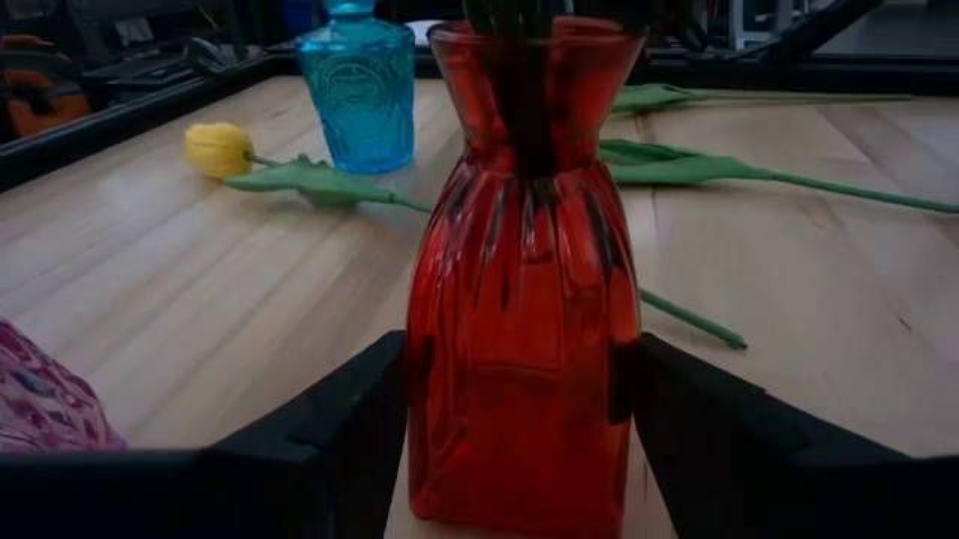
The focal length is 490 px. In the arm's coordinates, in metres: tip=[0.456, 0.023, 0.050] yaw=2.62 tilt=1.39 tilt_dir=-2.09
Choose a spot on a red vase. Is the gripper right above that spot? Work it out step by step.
Red vase: pixel (517, 301)
Going straight down, the gripper lands at: (527, 358)
Error right in the picture ~ -0.003 m
Error up in the picture ~ -0.006 m (measured parallel to the ground, though from here the point appears above the landing spot)
Picture right, in the arm's axes = (cos(yaw), sin(yaw)) = (cos(2.62), sin(2.62)) = (-0.867, 0.498)
Picture up, in the arm's axes = (-sin(yaw), cos(yaw)) = (-0.498, -0.867)
Move = error right * picture right + error up * picture up = -0.003 * (-0.867, 0.498) + (-0.006) * (-0.498, -0.867) = (0.006, 0.004) m
Target = tip + move = (0.456, 0.023) + (0.006, 0.004) = (0.462, 0.027) m
Length of the move = sqrt(0.006**2 + 0.004**2) = 0.007 m
Lined up (within 0.02 m)? 0.007 < 0.02, so yes
